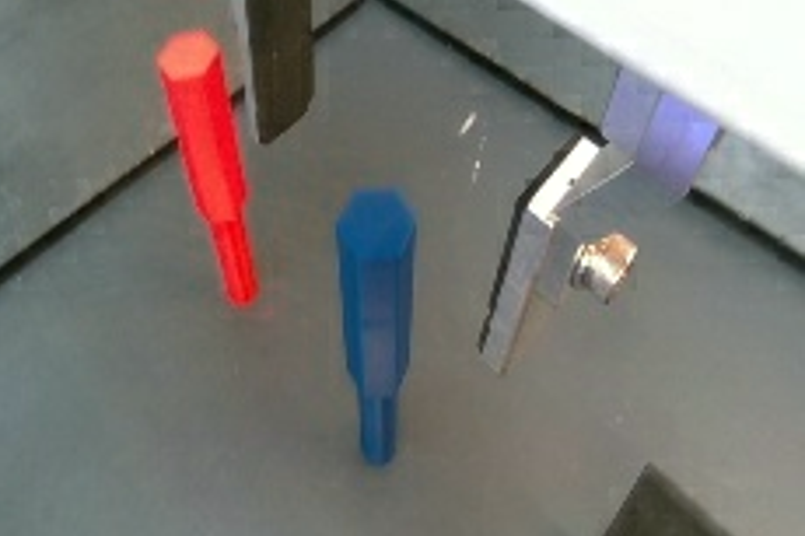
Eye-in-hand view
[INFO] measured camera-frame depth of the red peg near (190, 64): 19.5 centimeters
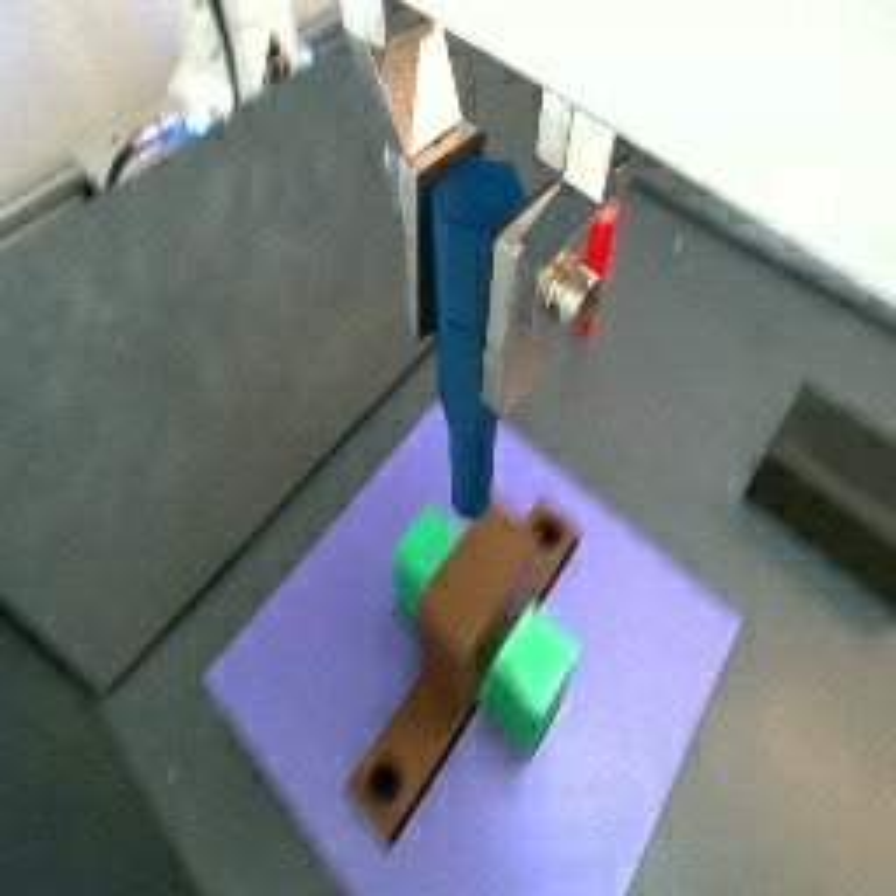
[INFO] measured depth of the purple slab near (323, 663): 32.4 centimeters
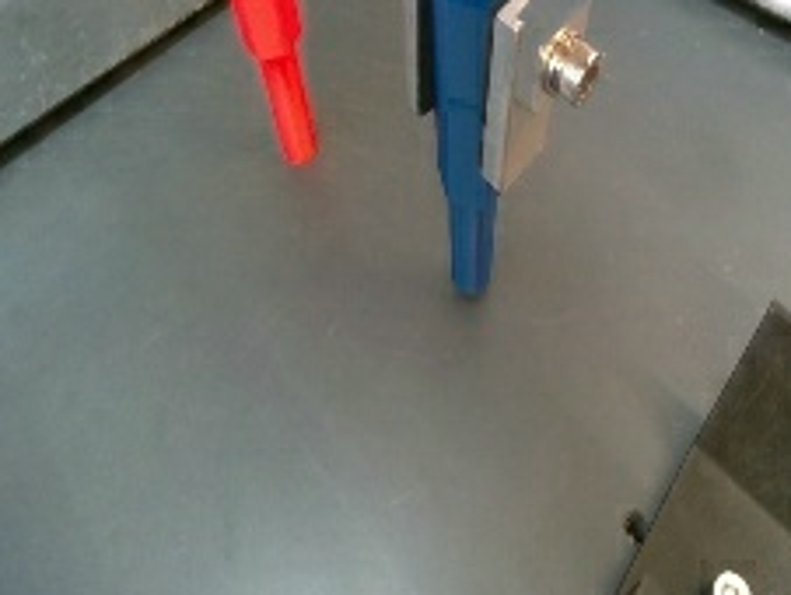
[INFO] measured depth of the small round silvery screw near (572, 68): 11.3 centimeters
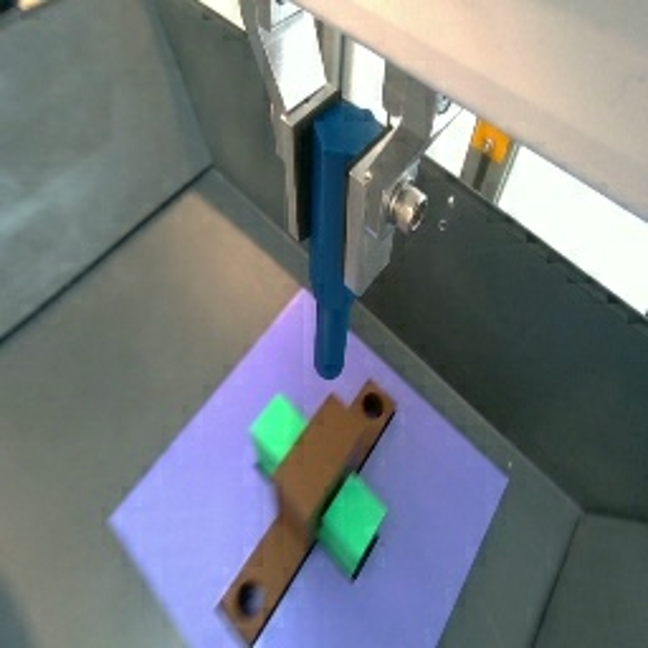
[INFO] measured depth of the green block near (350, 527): 25.7 centimeters
